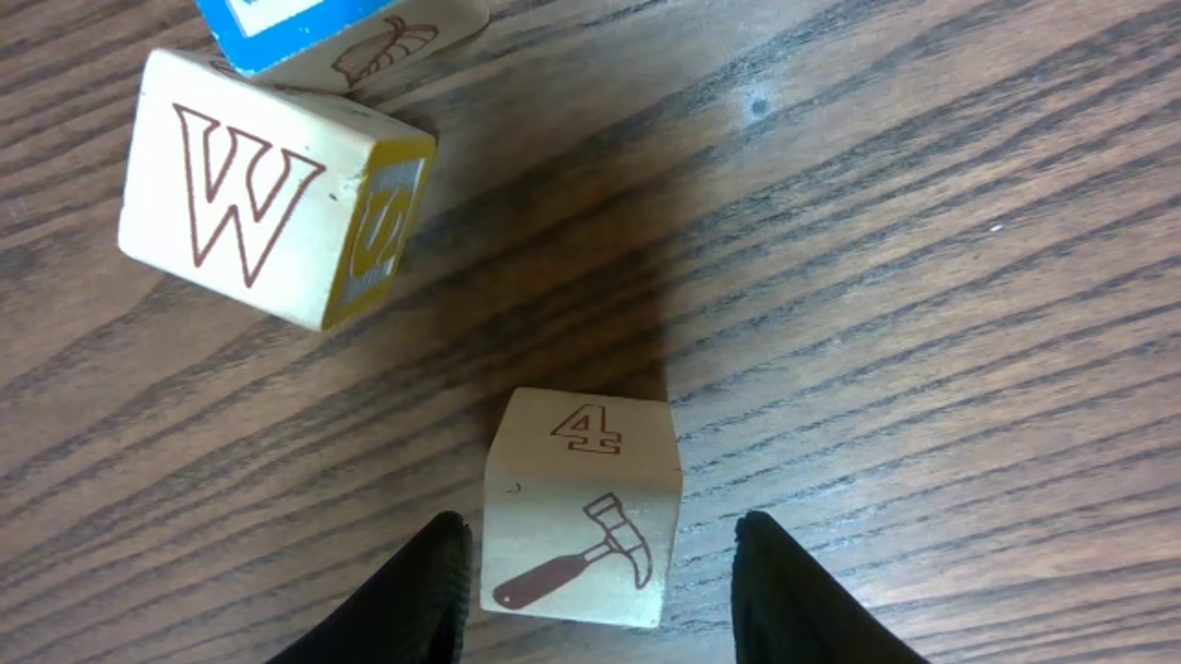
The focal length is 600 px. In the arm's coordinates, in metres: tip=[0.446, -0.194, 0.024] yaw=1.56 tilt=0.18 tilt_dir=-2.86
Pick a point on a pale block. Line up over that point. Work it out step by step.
Pale block: at (580, 508)
Where the gripper would land: (586, 545)
Gap right in the image ≈ -0.001 m
Gap up in the image ≈ 0.009 m
Image right, in the arm's axes = (cos(yaw), sin(yaw)) = (cos(1.56), sin(1.56)) = (0.011, 1.000)
Image up, in the arm's axes = (-sin(yaw), cos(yaw)) = (-1.000, 0.011)
Move = gap right · image right + gap up · image up = -0.001 · (0.011, 1.000) + 0.009 · (-1.000, 0.011) = (-0.009, -0.001) m
Goal = tip + move = (0.446, -0.194) + (-0.009, -0.001) = (0.437, -0.195) m
Distance to move = √((-0.009)² + (-0.001)²) = 0.009 m
Lined up before moving (within 0.02 m)? 0.009 < 0.02, so yes
